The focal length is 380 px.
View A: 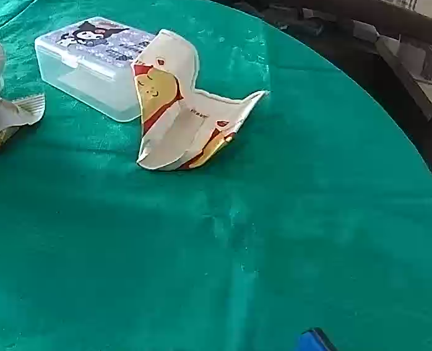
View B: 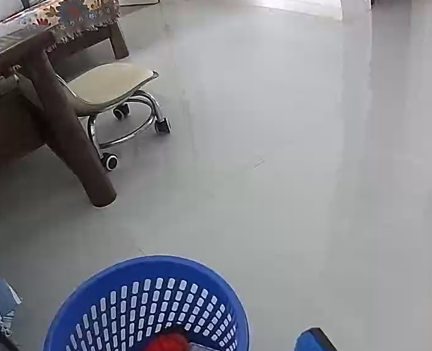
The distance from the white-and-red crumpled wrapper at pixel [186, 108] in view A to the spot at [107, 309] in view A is 11 centimeters.
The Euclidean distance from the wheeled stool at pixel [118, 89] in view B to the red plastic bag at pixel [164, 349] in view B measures 75 centimeters.
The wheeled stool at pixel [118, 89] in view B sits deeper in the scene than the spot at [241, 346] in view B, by 67 centimeters.
